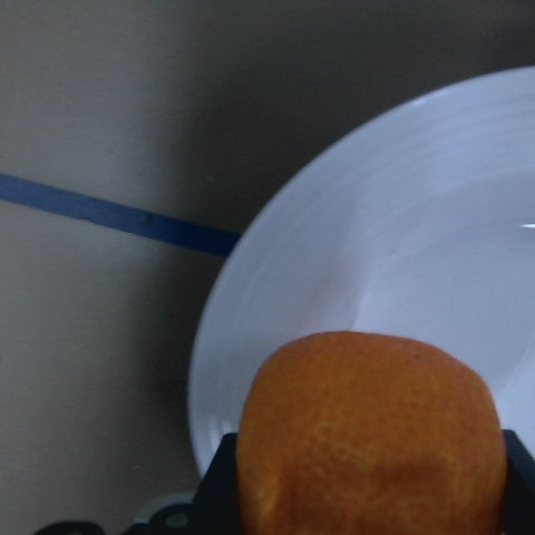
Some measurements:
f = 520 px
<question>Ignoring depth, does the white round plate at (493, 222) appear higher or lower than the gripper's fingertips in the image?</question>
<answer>higher</answer>
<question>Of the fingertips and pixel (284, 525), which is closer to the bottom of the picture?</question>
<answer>pixel (284, 525)</answer>
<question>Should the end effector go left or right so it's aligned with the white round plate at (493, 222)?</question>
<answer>right</answer>
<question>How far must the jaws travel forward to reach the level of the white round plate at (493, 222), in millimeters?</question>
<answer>about 22mm</answer>
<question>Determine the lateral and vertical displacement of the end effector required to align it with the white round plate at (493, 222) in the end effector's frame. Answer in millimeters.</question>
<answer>44mm to the right; 71mm up</answer>
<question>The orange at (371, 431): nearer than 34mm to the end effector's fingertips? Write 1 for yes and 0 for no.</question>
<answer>0</answer>
